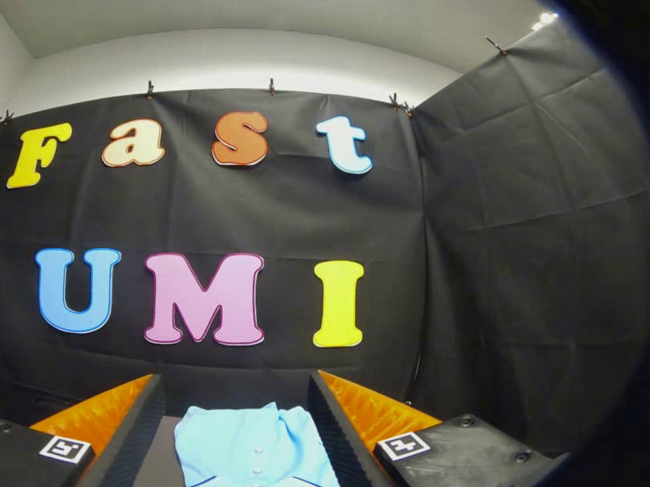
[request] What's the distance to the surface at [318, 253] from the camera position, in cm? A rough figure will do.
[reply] 94 centimeters.
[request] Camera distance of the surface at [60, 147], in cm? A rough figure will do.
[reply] 77 centimeters.
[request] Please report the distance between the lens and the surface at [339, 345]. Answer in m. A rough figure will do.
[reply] 0.87 meters.
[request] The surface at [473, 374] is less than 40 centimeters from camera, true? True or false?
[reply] False.
